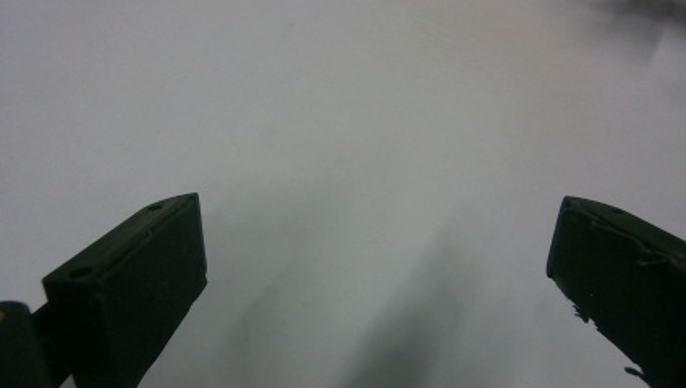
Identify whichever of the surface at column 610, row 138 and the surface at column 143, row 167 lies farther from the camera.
The surface at column 610, row 138

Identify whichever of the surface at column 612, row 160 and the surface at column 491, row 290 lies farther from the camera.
The surface at column 612, row 160

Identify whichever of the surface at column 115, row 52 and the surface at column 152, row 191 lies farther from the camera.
The surface at column 115, row 52

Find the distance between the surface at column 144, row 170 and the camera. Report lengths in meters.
0.144 m

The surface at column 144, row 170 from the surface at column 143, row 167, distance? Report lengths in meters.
0.002 m

